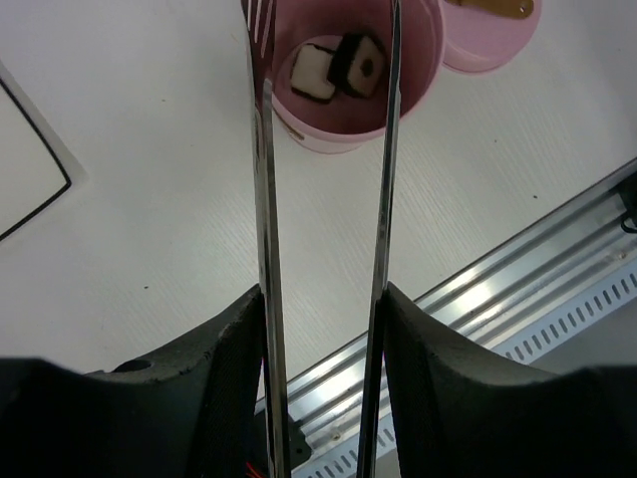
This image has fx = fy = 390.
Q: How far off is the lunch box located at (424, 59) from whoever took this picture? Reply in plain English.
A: Roughly 23.4 cm.
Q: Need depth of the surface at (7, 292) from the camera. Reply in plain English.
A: 37.9 cm or so.
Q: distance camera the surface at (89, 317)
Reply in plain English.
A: The camera is 38.8 cm from the surface at (89, 317).
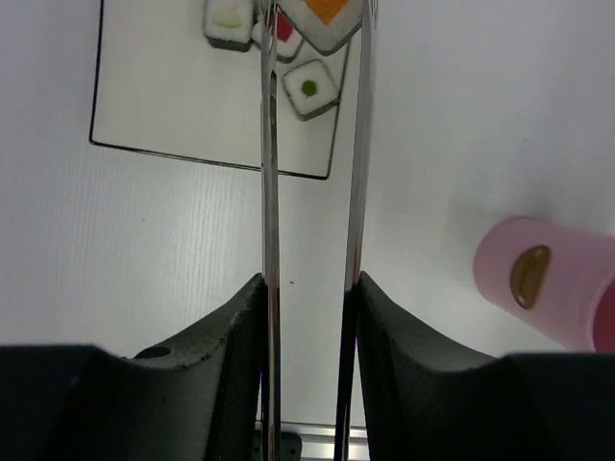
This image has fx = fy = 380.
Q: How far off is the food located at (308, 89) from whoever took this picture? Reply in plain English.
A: Roughly 33.1 cm.
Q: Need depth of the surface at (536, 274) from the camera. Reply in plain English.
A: 31.8 cm or so.
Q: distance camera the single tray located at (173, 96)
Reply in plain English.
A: The camera is 34.3 cm from the single tray located at (173, 96).
